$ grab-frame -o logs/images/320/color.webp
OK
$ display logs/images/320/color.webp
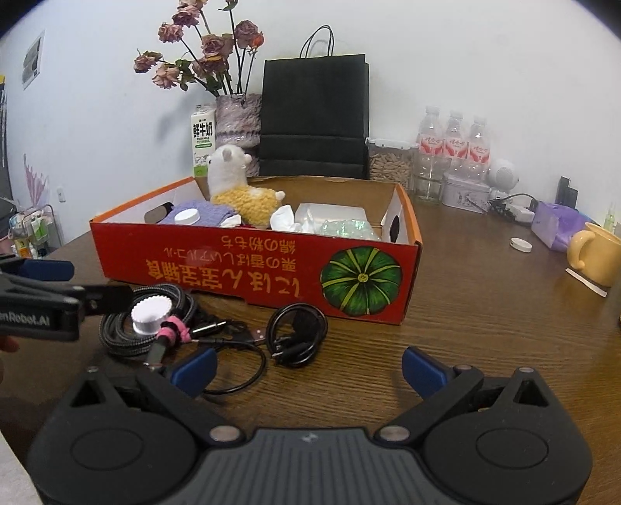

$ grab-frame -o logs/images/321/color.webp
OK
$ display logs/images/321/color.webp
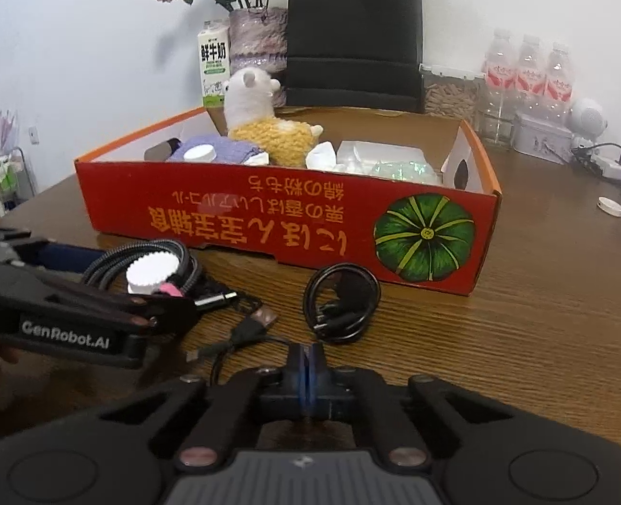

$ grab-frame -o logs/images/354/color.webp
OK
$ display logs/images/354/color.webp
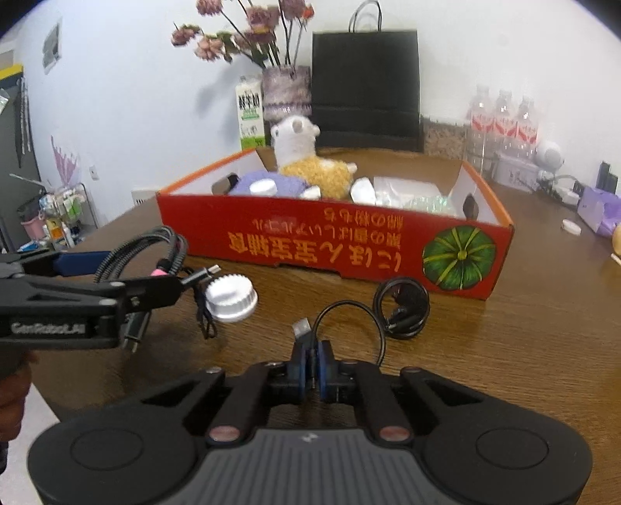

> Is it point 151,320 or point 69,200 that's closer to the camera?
Point 151,320
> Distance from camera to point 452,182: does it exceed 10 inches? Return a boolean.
True
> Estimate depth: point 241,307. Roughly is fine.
8 inches
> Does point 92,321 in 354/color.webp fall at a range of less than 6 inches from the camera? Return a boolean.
True
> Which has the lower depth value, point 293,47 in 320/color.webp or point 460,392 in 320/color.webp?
Point 460,392 in 320/color.webp
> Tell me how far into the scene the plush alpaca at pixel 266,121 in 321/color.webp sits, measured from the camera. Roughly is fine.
15 inches
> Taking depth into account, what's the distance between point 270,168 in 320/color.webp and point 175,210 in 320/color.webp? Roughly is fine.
15 inches
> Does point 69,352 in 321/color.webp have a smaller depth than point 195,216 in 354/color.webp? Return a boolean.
True
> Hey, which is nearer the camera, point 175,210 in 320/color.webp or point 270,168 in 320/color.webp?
Point 175,210 in 320/color.webp
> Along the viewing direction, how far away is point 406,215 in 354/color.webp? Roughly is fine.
8 inches
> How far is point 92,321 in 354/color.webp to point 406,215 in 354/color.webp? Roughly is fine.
8 inches
